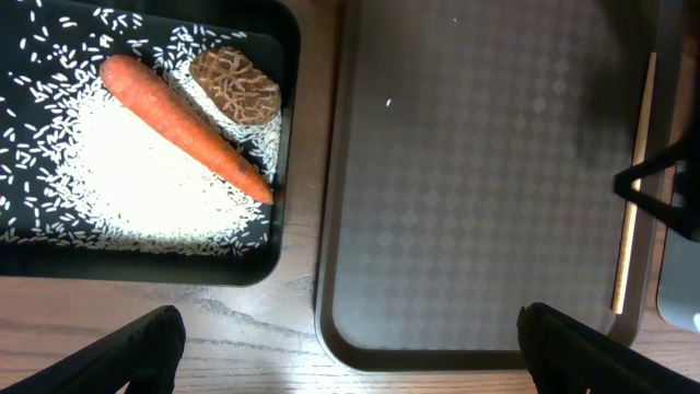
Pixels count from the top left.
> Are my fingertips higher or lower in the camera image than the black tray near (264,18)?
In the camera image, the fingertips appear lower than the black tray near (264,18).
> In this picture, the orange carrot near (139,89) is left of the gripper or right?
Hmm, left.
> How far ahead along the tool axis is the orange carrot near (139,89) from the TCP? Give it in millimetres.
That'd be 157 millimetres.
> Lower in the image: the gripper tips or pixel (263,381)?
In the image, pixel (263,381) appears lower than the gripper tips.
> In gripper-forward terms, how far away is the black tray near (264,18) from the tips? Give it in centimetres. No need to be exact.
Looks like 21 centimetres.
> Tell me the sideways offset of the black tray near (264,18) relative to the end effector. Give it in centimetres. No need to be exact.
Close to 6 centimetres to the left.
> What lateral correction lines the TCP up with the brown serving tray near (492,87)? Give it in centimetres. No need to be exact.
It comes to 12 centimetres to the right.
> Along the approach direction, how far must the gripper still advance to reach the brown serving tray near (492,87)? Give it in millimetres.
About 235 millimetres.
